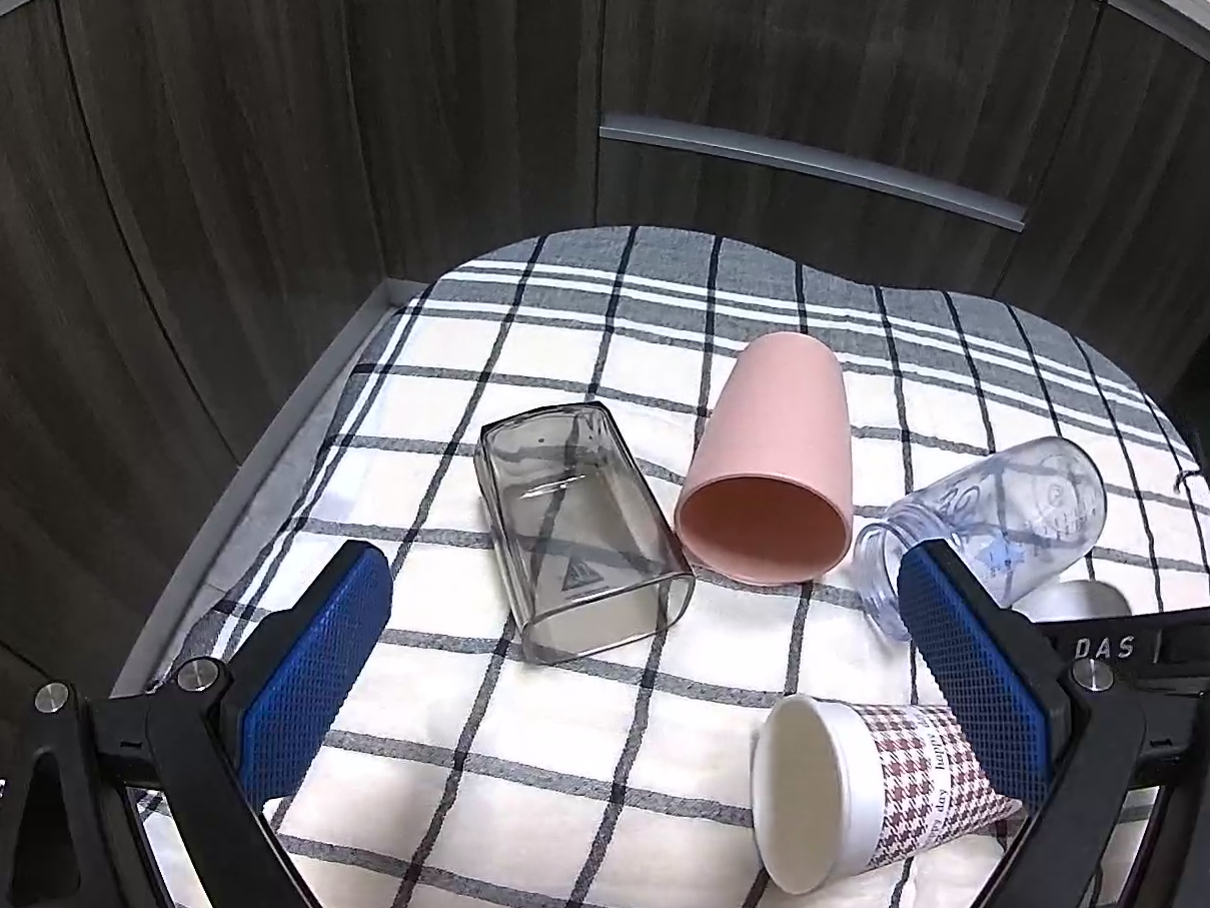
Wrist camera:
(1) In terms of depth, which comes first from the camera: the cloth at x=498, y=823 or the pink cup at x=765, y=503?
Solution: The cloth
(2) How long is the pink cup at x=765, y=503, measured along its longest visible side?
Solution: 11.8 cm
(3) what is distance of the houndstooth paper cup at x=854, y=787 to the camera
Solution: 14.2 cm
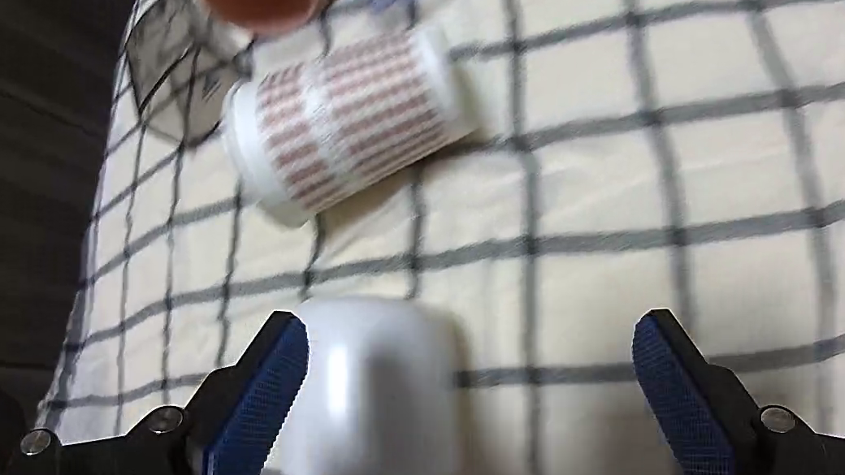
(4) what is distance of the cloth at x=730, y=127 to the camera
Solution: 18.8 cm
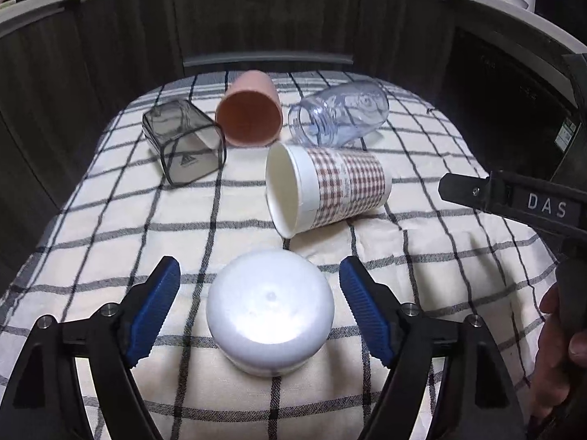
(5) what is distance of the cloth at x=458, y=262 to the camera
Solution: 17.4 cm
